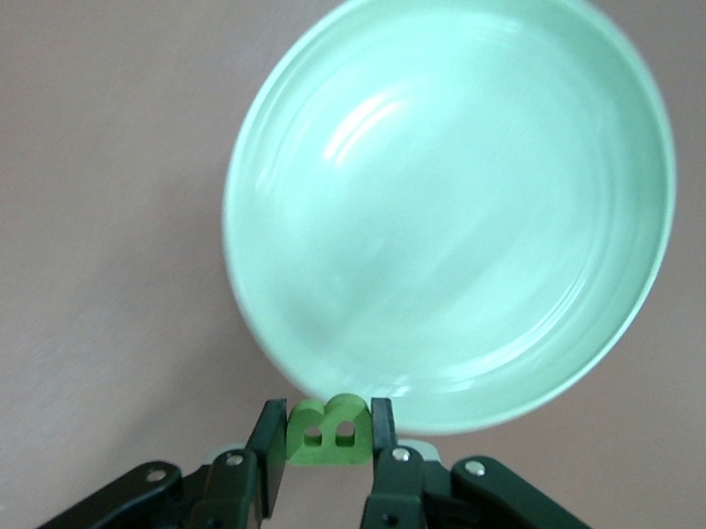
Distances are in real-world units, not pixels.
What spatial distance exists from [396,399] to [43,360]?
0.171 meters

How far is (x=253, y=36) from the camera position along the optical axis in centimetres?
18.0

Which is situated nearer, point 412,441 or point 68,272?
point 412,441

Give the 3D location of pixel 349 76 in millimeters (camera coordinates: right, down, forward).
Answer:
(-3, -81, 181)

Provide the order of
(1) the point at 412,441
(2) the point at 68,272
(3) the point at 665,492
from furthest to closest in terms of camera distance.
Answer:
1. (3) the point at 665,492
2. (2) the point at 68,272
3. (1) the point at 412,441

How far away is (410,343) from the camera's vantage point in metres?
0.217

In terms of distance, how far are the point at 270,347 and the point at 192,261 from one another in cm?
5.5

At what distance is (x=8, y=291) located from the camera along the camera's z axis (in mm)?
192

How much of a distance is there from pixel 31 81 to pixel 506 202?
214 mm

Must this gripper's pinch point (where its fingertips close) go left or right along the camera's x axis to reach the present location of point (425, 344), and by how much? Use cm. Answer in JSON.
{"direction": "right", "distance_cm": 4.6}

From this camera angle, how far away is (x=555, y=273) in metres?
0.217

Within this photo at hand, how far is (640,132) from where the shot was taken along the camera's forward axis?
0.607 feet

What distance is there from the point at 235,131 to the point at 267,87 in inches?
1.42

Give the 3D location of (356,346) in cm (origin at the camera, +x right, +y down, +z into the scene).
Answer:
(0.1, 4.0, 21.2)

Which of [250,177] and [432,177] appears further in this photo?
[432,177]

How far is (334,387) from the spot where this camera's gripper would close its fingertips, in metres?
0.038

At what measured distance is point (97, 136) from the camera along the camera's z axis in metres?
0.182

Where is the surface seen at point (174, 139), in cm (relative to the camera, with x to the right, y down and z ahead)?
(-7.9, -5.6, 18.6)

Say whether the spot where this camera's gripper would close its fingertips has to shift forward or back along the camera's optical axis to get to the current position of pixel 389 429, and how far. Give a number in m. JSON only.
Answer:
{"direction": "back", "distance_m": 0.030}

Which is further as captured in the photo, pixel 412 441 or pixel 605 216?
pixel 605 216

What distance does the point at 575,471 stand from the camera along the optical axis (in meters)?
0.254

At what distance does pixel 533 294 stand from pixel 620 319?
0.135ft

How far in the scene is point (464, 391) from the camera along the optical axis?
219 millimetres

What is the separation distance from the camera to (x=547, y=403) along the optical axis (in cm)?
24.0

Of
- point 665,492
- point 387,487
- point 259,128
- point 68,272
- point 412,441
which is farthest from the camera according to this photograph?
point 665,492

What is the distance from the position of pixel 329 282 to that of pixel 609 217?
140mm

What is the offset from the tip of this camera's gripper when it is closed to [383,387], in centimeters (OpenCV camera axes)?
(2.5, 0.1, 4.9)
